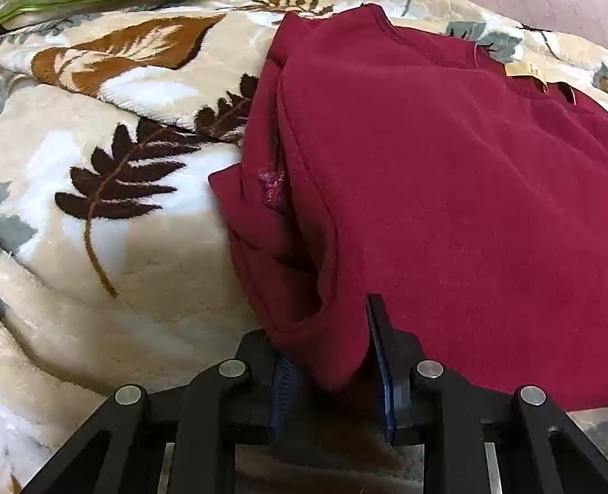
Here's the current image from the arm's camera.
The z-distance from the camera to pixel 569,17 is 261 mm.
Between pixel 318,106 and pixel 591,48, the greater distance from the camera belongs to pixel 591,48.
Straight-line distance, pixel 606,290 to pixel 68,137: 296 mm.
